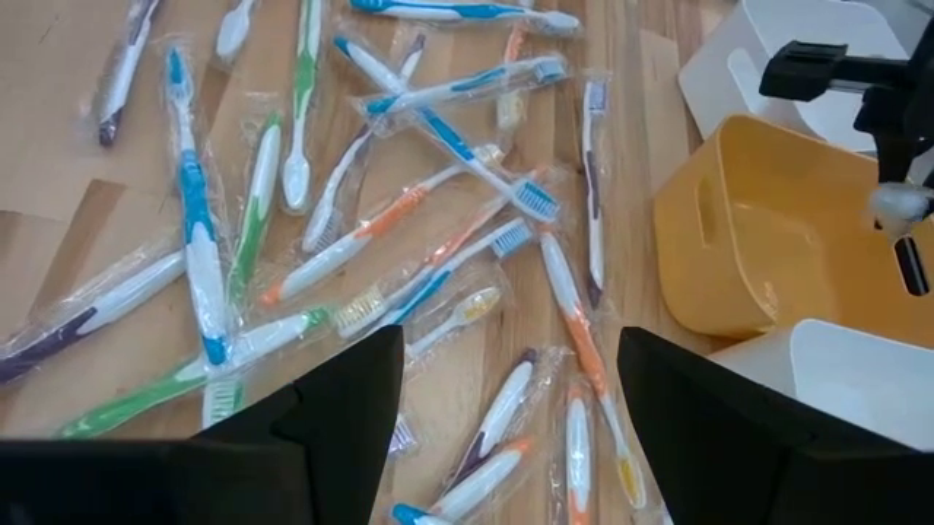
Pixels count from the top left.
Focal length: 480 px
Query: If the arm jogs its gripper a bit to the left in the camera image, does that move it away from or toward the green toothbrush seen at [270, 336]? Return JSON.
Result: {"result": "toward"}
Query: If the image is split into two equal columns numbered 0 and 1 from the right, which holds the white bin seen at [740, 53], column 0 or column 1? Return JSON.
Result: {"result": "column 0"}
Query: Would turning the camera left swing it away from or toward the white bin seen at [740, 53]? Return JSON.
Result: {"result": "away from"}
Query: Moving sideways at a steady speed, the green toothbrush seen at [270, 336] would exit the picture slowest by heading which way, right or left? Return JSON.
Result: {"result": "right"}
